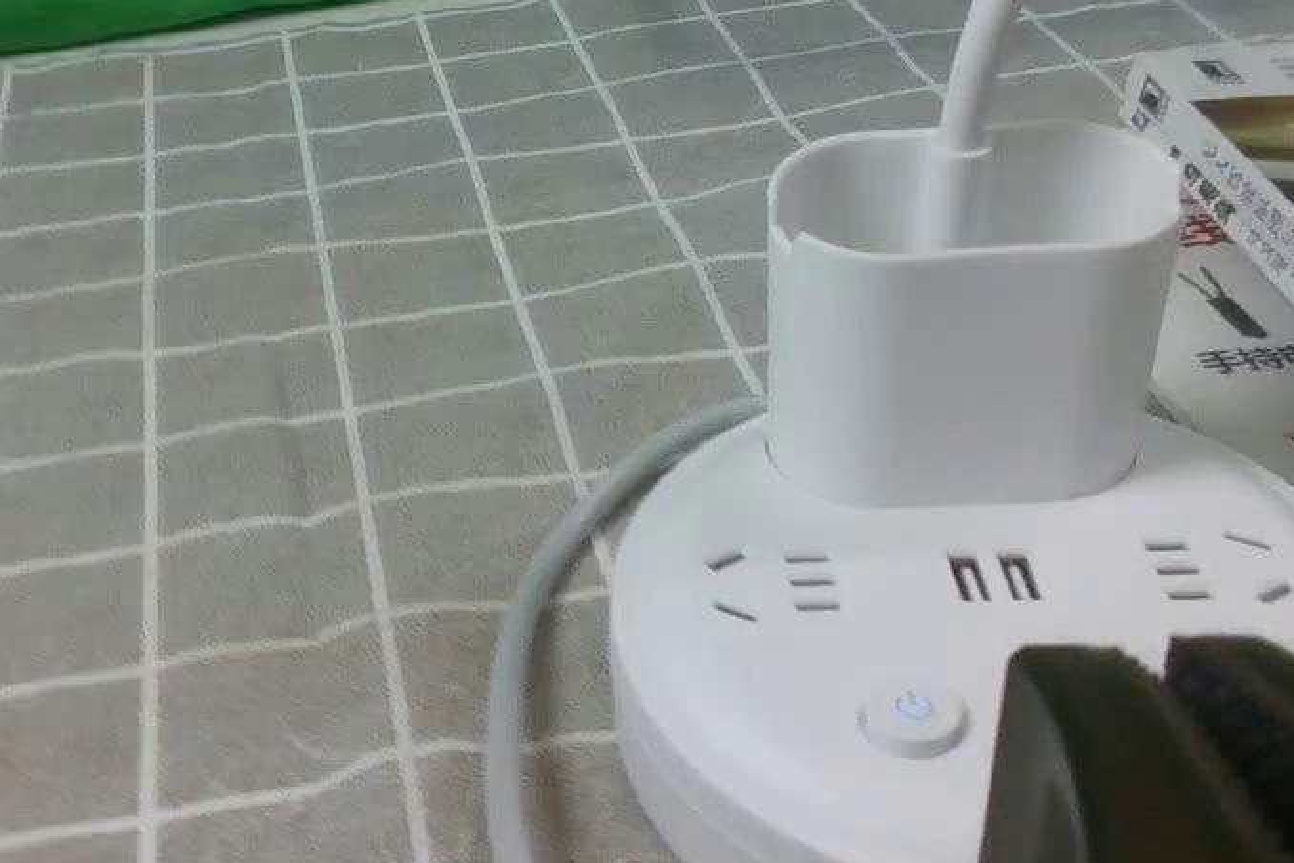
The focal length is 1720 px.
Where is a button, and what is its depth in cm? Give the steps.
Location: (909, 709)
Opposite edges: (859, 717), (964, 717)
Size in the image = 964 - 859 = 105 px
True size: about 1.6 cm
Distance = focal length * true size / size in the image = 1720 * 1.6 / 105 = 26.2 cm
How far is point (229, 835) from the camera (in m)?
0.297
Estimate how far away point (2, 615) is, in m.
0.350
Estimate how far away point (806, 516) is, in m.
0.314
